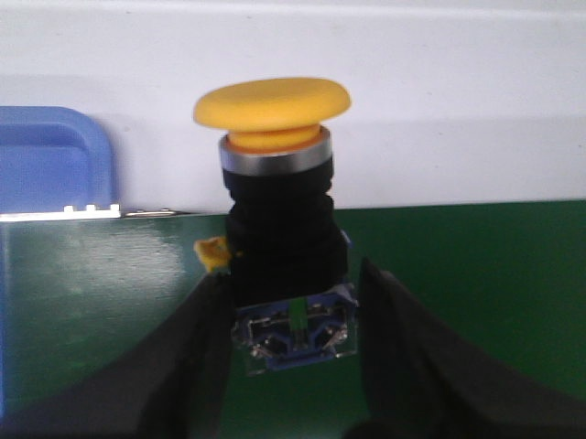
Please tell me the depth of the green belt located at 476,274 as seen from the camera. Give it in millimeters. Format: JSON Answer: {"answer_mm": 300}
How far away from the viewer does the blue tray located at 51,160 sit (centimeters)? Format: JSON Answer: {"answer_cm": 33.9}
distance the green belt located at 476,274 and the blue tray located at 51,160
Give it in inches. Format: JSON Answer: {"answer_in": 12.4}
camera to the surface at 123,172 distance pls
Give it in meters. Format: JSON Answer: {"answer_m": 0.346}
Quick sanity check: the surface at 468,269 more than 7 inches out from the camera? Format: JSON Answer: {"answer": true}
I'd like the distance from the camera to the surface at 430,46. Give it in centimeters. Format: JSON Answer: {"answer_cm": 38.5}
